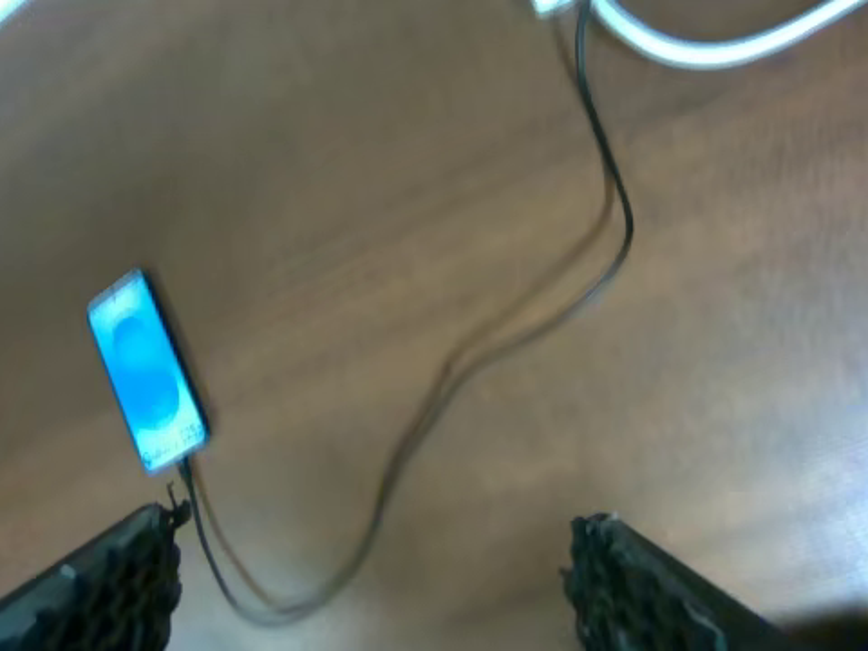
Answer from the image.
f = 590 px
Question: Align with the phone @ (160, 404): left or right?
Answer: It's left for the phone @ (160, 404).

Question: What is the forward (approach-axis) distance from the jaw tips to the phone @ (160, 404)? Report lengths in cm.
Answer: Estimated 34.7 cm.

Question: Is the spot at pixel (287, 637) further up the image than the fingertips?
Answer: No.

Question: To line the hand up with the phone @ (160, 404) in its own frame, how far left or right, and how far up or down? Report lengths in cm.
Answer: It's 18.6 cm left and 19.4 cm down in the gripper's frame.

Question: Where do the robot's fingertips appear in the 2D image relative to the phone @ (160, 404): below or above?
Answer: The robot's fingertips appear below the phone @ (160, 404) in the 2D image.

